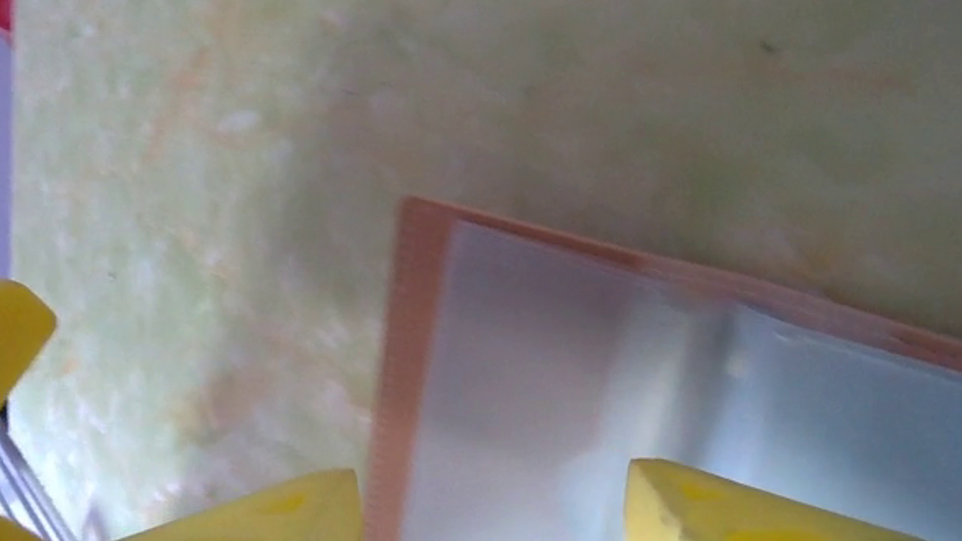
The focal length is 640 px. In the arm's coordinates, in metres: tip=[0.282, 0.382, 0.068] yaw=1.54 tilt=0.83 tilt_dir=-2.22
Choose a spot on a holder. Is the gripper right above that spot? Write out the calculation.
Holder: at (508, 405)
Spot straight below the gripper: (640, 426)
Offset right in the picture ~ -0.029 m
Offset up in the picture ~ 0.001 m
Picture right, in the arm's axes = (cos(yaw), sin(yaw)) = (cos(1.54), sin(1.54)) = (0.031, 1.000)
Picture up, in the arm's axes = (-sin(yaw), cos(yaw)) = (-1.000, 0.031)
Move = offset right * picture right + offset up * picture up = -0.029 * (0.031, 1.000) + 0.001 * (-1.000, 0.031) = (-0.002, -0.029) m
Target = tip + move = (0.282, 0.382) + (-0.002, -0.029) = (0.280, 0.353) m
Distance to move = sqrt((-0.002)**2 + (-0.029)**2) = 0.029 m
Lined up (within 0.02 m)? 0.029 >= 0.02, so no
